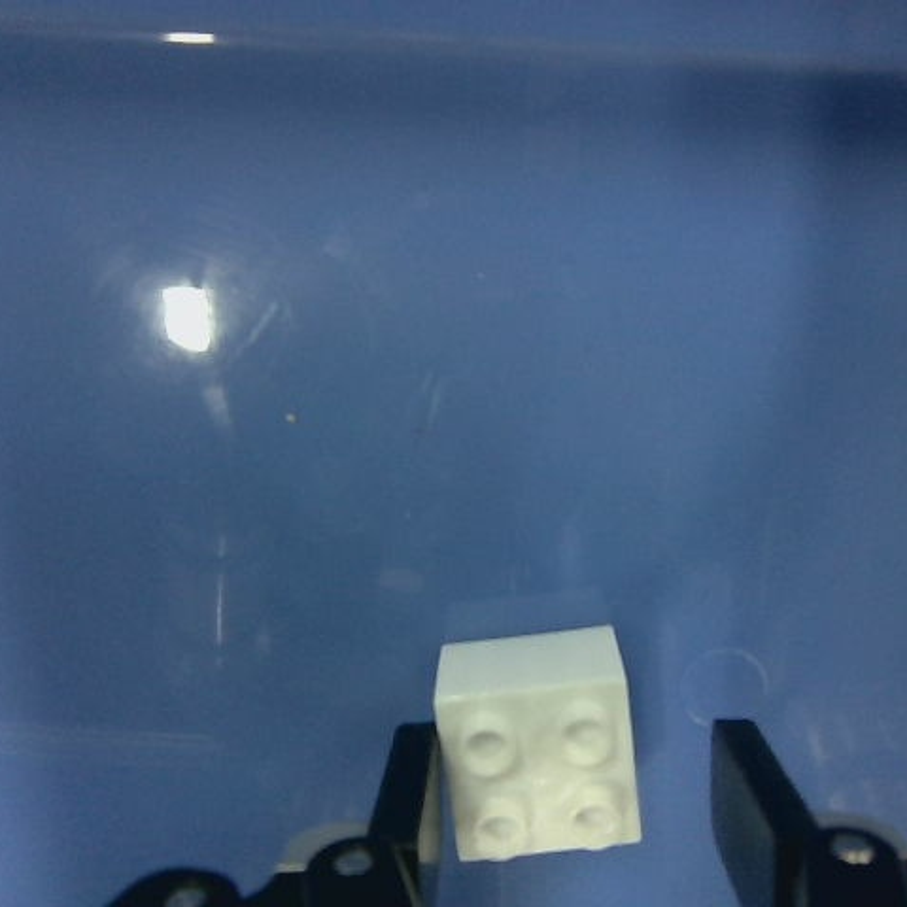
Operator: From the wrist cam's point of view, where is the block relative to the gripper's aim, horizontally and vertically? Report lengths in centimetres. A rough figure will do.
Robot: 1 to the left and 2 up
